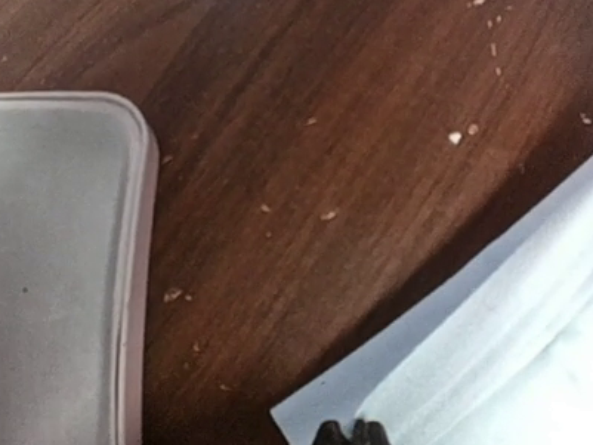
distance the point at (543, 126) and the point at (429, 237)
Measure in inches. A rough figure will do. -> ~2 inches
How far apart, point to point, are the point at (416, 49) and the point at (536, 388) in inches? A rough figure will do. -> ~4 inches
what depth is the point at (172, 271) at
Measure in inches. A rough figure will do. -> ~5 inches
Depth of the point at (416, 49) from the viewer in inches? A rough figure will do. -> ~5 inches
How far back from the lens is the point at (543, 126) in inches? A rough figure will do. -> ~5 inches
